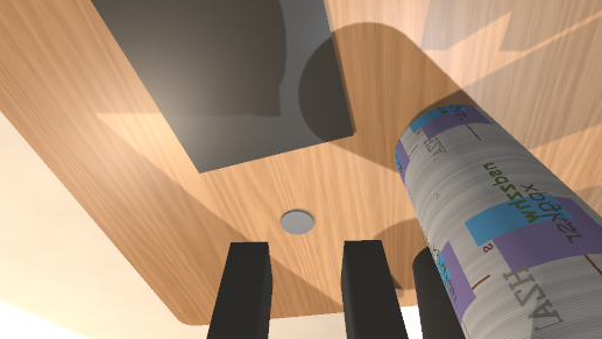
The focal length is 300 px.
Q: What distance separates the spot at pixel (52, 124) from the camera? Give it in centimeters. Number only.
A: 16.4
Q: What is the depth value of the spot at pixel (86, 330)? Give it in centimeters. Number only.
A: 29.6
Q: For this image, determine the depth of the coin at pixel (297, 221). Give it in centimeters. Number only.
A: 19.9
Q: Which of the two, the can at pixel (535, 263) or the tile at pixel (233, 58), is further from the camera?
A: tile
Q: Which of the spot at pixel (170, 319) and the spot at pixel (545, 29) is at the greater distance from the camera?
A: spot at pixel (170, 319)
Q: Farther one, the spot at pixel (47, 133) or the spot at pixel (294, 279)?
A: spot at pixel (294, 279)
